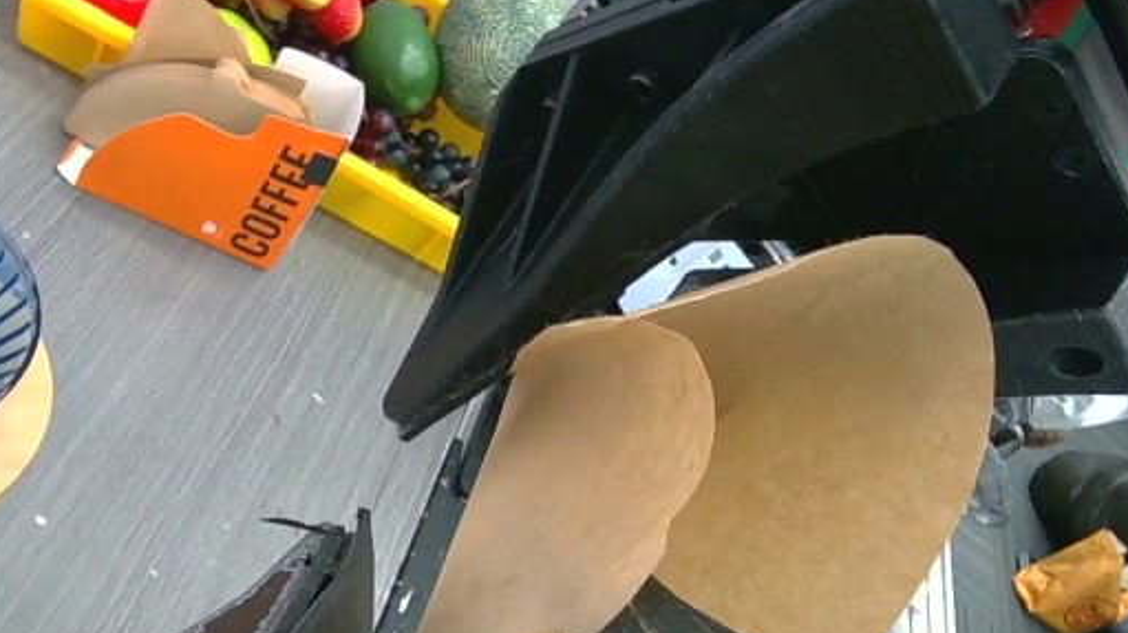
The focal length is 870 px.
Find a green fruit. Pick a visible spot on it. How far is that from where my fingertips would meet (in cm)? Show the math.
Where the fingertips would meet: at (463, 543), depth ≈ 14.9 cm
Green fruit: at (396, 51), depth ≈ 62.1 cm
Ahead = object depth − fingertip depth = 62.1 − 14.9 = 47.2 cm
Right of the fingertips ≈ -5.9 cm
Down from the fingertips ≈ -29.5 cm
Total distance = √(ahead² + right² + down²) = √(47.2² + (-5.9)² + (-29.5)²) = 56.0 cm
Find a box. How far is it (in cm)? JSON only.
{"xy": [67, 29], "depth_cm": 52.3}
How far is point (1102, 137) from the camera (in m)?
0.120
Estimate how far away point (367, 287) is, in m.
0.628
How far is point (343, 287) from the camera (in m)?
0.615
